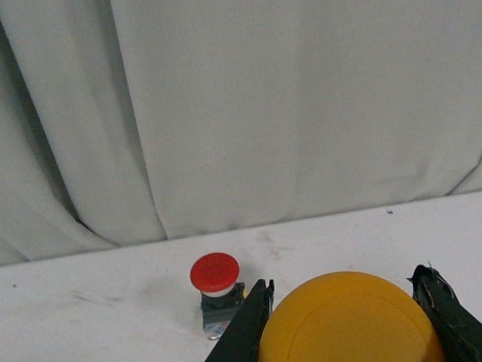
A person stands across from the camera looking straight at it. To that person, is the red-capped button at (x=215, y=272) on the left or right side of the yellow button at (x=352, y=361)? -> right
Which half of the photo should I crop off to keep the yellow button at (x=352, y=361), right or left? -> left
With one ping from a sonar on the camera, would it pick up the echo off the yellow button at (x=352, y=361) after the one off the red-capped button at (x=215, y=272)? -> no
